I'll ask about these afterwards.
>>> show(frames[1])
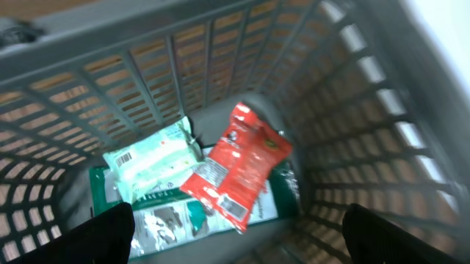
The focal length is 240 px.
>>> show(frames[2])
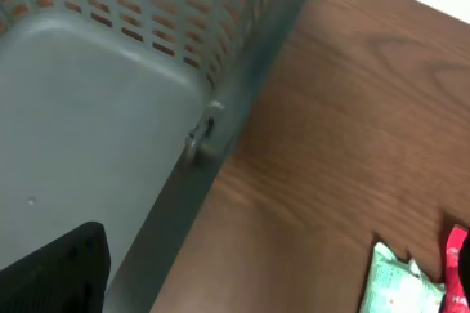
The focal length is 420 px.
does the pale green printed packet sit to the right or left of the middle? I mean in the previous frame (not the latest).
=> Left.
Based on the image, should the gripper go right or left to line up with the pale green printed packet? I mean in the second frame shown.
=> Right.
